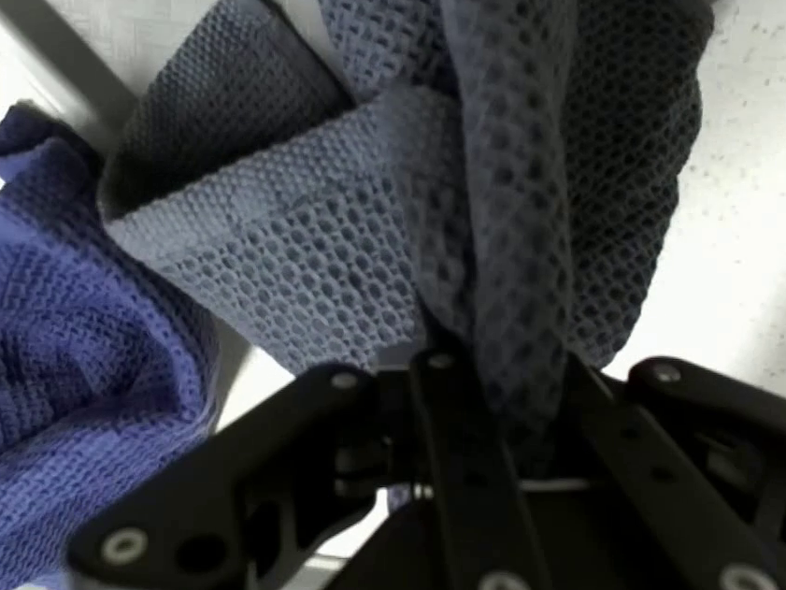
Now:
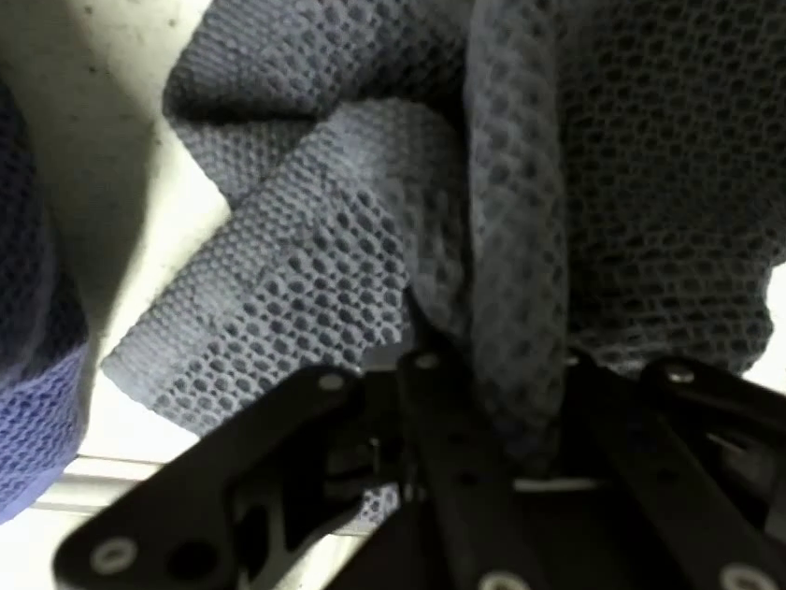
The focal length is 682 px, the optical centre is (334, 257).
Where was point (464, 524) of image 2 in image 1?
on the gripper
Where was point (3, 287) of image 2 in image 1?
hidden
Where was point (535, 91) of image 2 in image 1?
moved
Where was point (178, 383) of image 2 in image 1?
hidden
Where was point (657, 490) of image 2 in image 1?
on the gripper
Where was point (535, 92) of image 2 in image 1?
moved
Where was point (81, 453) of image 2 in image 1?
hidden
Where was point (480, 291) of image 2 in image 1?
on the gripper
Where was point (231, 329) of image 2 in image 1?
hidden
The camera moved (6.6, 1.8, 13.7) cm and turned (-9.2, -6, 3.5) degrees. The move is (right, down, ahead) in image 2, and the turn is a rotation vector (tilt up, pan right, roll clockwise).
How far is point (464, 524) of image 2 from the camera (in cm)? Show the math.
In image 1: it moves with the camera, so can't triangulate
Depth by eye ≈ 7.9 cm
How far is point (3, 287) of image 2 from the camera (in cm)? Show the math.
In image 1: hidden, so can't triangulate
Depth by eye ≈ 13.8 cm
